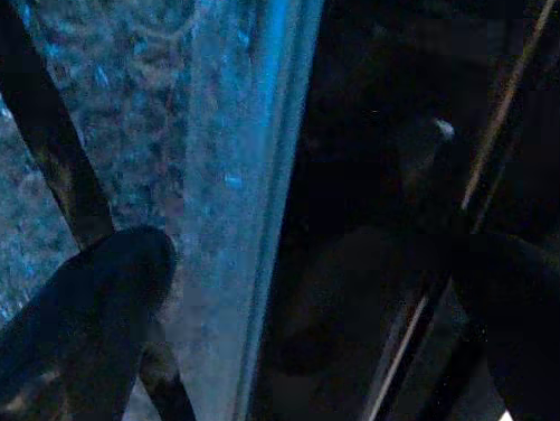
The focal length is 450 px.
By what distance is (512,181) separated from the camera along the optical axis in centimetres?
8.7

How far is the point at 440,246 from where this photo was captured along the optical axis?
3.87 inches

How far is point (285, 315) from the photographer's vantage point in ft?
0.359

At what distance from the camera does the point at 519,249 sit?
0.274 ft

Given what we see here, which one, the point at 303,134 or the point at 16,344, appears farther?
the point at 303,134

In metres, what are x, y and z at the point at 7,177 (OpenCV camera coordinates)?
(-0.055, -0.007, 0.090)

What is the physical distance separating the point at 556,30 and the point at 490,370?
0.062 metres

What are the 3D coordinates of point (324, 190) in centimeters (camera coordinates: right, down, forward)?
(0.9, -0.4, 9.2)

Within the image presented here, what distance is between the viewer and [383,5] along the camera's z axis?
0.246ft

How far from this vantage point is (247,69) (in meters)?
0.089

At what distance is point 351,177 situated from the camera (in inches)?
3.57

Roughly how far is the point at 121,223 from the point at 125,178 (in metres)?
0.012

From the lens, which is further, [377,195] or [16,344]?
[377,195]

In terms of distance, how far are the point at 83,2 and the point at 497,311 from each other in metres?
0.091

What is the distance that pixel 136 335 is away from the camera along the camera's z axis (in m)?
0.079

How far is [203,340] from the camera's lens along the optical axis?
0.130 m

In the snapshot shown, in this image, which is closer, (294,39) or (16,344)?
(16,344)

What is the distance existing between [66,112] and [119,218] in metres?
0.026

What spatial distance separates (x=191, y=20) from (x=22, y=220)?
0.056 m

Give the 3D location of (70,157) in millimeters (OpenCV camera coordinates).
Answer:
(-42, -11, 90)
